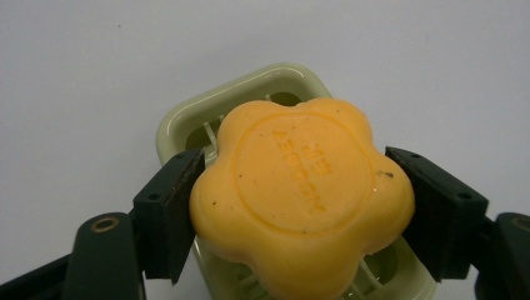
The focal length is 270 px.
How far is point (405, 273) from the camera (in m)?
0.105
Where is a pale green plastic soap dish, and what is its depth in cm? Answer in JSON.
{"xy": [393, 278], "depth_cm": 10.6}
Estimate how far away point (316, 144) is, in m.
0.071
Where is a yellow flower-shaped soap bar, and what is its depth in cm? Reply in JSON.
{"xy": [303, 200], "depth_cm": 6.5}
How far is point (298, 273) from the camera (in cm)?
6.0
